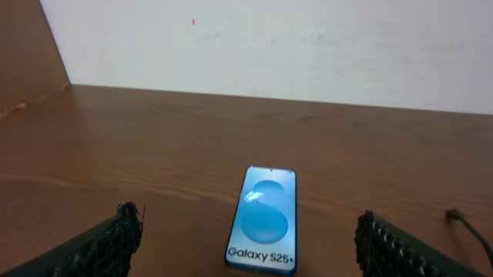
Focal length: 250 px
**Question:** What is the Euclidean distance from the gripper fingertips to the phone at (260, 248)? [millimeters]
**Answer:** 187 millimeters

